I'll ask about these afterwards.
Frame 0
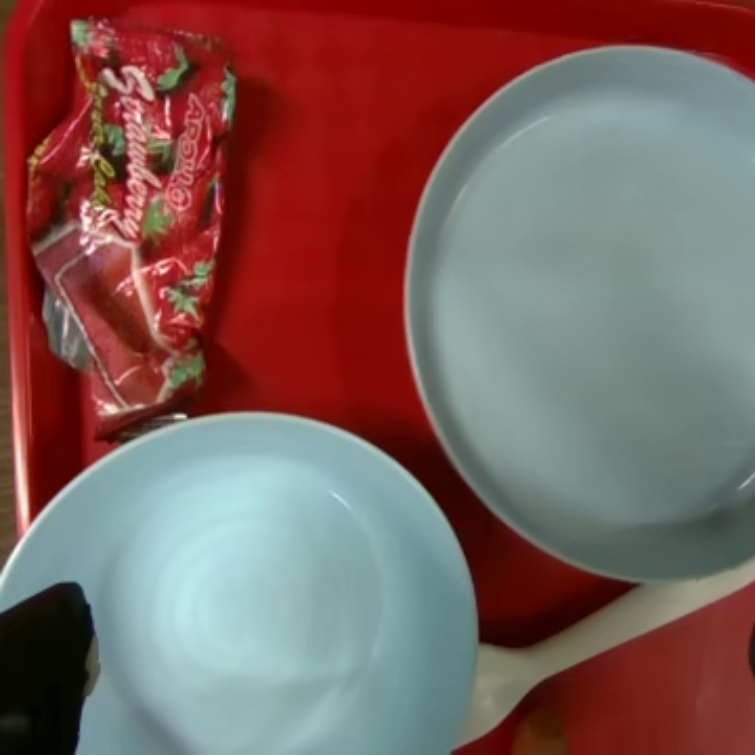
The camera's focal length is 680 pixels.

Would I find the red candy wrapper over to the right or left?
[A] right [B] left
B
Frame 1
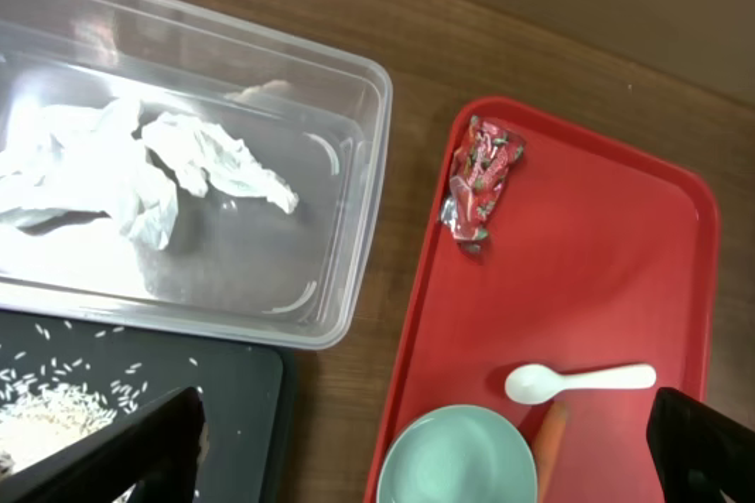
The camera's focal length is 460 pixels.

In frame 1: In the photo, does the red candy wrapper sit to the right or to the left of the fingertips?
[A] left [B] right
B
